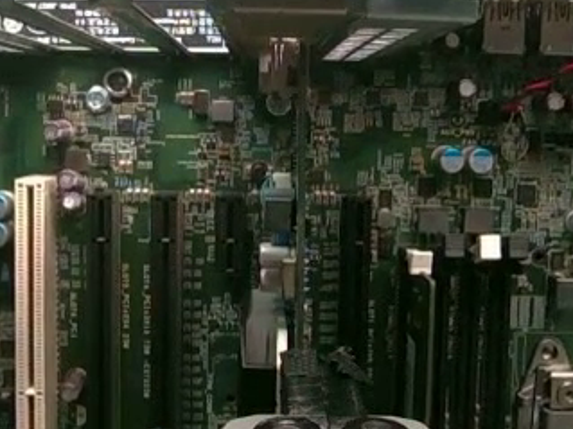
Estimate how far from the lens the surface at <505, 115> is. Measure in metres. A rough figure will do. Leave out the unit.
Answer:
0.23
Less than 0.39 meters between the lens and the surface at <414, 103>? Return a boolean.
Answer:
true
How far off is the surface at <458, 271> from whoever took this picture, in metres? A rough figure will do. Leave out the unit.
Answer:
0.23
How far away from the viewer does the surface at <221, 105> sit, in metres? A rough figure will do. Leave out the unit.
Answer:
0.23
